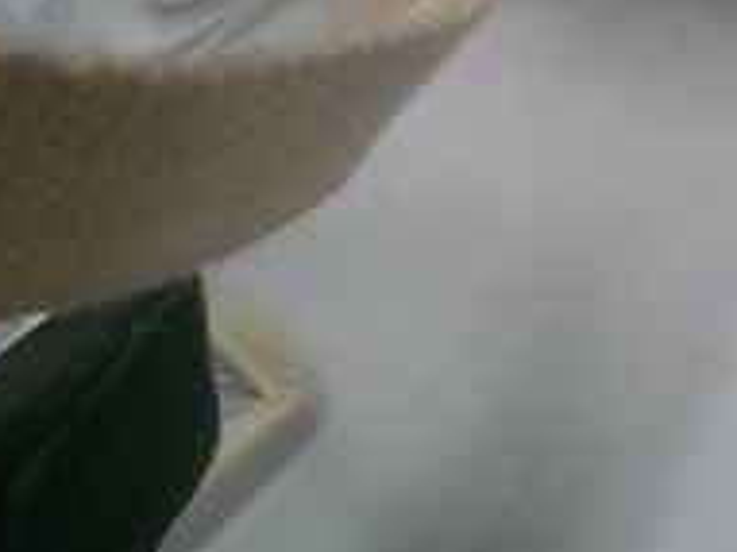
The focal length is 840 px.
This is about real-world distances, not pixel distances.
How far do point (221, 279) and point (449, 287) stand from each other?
5.1 centimetres

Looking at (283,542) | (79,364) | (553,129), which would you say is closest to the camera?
(79,364)

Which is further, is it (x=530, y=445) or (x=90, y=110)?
(x=530, y=445)

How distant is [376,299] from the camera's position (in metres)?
0.192

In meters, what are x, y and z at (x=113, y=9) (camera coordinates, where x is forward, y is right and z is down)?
(0.265, -0.075, -0.080)

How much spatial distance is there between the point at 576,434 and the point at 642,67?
0.140 m

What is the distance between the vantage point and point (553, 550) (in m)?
0.154

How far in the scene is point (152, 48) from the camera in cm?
25.3

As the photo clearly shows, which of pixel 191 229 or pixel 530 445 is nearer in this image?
pixel 191 229

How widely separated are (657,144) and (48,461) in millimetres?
204

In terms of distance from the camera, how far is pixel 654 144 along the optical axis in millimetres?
233

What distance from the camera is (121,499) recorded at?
0.078 meters

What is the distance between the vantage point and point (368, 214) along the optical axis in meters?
0.209

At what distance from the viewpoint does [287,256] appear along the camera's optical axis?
0.200 metres

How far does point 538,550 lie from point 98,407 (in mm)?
105

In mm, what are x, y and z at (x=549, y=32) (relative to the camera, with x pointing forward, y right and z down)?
(266, 59, -80)

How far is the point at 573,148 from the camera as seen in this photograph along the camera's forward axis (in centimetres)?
23.0

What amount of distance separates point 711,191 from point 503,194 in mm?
60

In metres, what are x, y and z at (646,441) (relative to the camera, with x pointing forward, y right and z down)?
(0.169, 0.058, 0.035)

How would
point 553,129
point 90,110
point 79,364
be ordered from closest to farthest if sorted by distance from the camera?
point 90,110 < point 79,364 < point 553,129

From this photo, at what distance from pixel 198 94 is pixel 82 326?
0.033 metres

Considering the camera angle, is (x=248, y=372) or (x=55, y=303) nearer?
(x=55, y=303)

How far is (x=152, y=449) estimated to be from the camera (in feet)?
0.271
